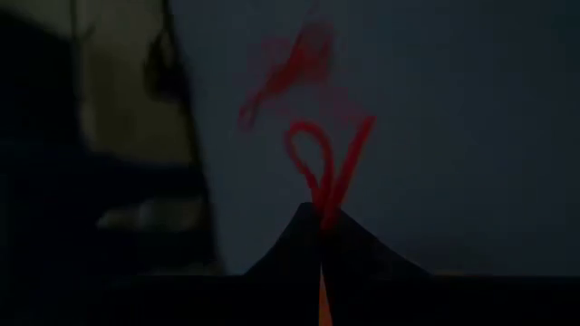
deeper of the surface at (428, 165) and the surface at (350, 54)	the surface at (350, 54)
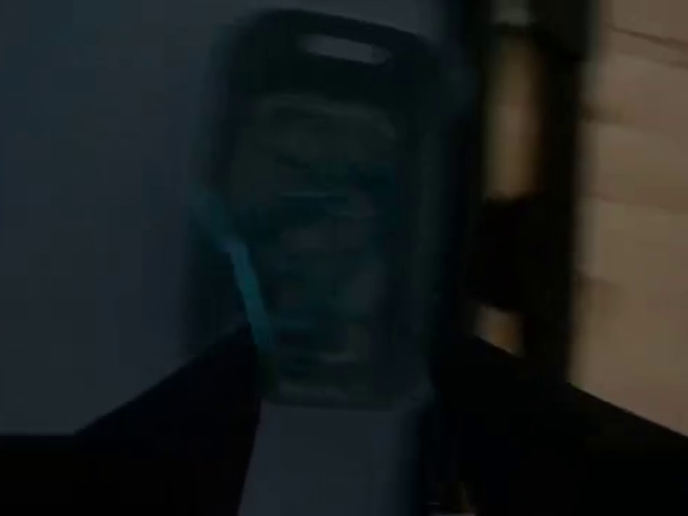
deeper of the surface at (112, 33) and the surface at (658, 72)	the surface at (658, 72)
